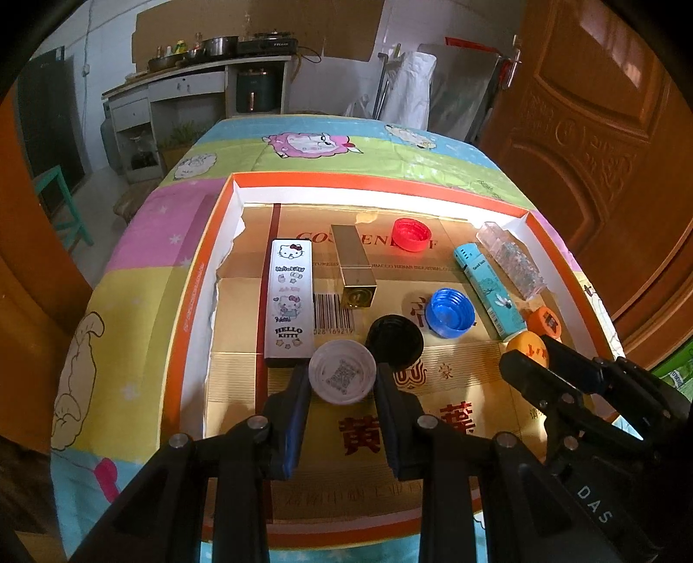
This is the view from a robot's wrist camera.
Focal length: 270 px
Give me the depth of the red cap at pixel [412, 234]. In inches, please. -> I'd estimate 7.9 inches.
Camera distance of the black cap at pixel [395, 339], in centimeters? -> Its depth is about 13.4 centimeters.
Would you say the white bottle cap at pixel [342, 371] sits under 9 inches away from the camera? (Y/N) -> Y
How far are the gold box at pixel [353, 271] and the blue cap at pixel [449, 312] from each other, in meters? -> I'd say 0.064 meters.
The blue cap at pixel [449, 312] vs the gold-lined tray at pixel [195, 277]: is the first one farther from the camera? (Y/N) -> Y
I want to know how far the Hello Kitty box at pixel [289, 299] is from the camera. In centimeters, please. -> That's 13.8 centimeters.
